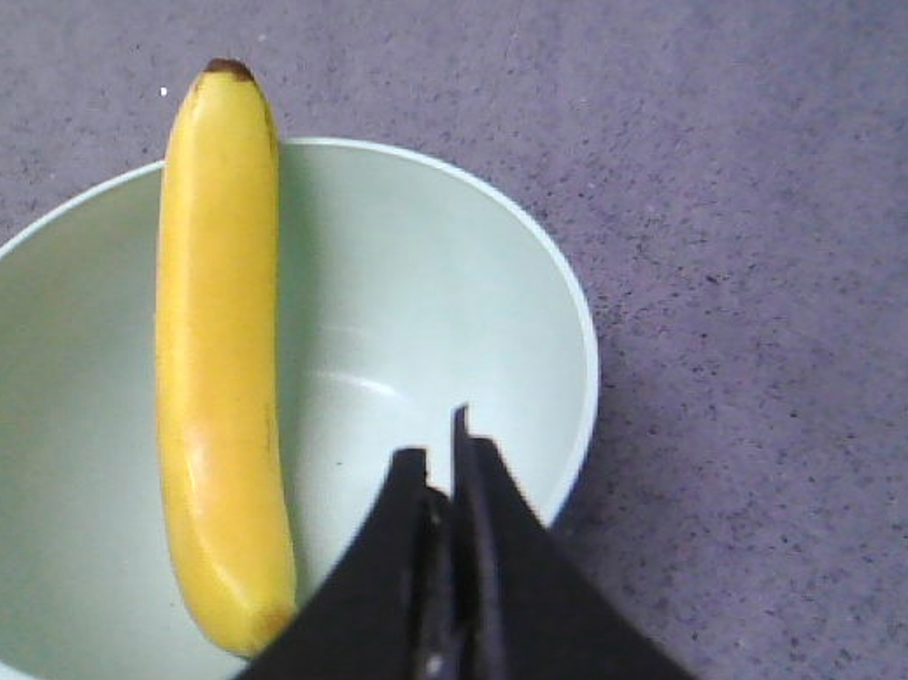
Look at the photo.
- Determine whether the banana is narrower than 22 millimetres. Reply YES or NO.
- NO.
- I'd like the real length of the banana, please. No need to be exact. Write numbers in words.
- One hundred eighty-two millimetres.
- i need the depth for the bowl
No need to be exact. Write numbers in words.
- Three hundred nineteen millimetres.
